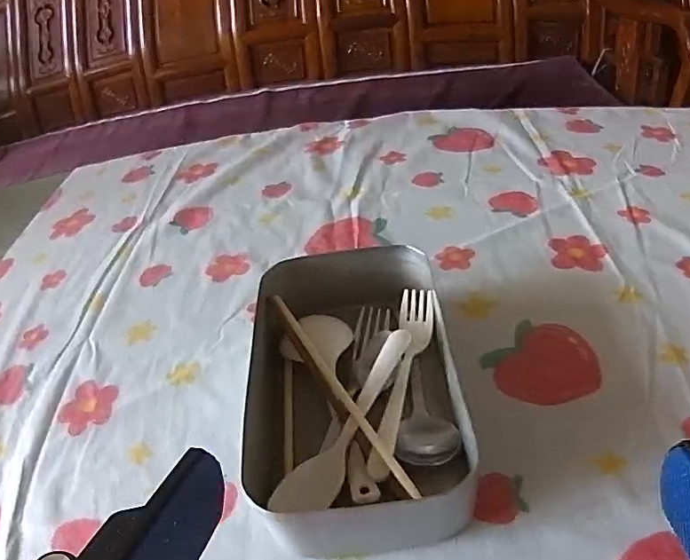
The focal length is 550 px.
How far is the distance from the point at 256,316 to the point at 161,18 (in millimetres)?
1238

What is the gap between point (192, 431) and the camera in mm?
354

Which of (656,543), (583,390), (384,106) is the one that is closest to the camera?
(656,543)

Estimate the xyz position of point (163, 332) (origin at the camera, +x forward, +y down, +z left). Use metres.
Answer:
(0.441, 0.042, 0.153)

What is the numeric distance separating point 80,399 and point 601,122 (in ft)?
2.26

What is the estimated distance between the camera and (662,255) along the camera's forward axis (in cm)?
42.5

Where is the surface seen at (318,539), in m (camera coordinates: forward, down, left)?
(0.253, 0.129, 0.017)

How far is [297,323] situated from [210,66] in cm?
114.7

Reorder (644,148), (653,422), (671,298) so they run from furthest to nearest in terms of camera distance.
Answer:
(644,148) > (671,298) > (653,422)

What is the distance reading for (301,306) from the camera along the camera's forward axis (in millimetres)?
416

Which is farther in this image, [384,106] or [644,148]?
[384,106]

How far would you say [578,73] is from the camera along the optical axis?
1.11 meters

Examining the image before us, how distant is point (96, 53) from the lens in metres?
1.31

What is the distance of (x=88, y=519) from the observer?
12.02 inches

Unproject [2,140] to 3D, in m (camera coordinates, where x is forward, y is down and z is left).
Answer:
(1.419, -0.428, 1.085)

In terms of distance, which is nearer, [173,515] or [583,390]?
[173,515]

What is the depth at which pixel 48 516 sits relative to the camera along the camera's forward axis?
309mm

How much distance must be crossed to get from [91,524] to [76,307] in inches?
9.69

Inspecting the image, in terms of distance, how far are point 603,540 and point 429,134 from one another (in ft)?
1.77

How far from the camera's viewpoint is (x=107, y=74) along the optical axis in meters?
1.33

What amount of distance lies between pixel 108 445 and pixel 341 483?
0.592 ft

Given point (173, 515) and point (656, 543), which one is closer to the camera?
point (173, 515)

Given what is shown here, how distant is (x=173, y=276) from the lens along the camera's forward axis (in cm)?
50.2
